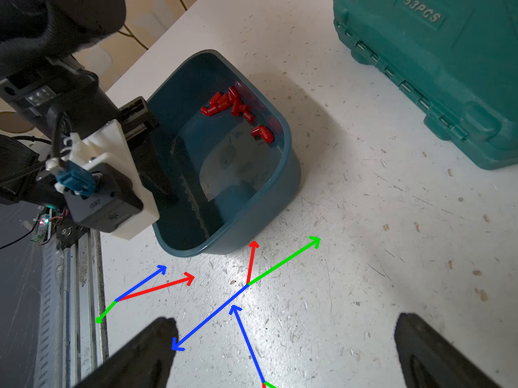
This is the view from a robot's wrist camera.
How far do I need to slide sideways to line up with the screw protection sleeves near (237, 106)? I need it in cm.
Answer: 6.1 cm to the left
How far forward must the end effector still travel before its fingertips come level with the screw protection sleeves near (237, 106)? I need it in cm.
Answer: 26.9 cm
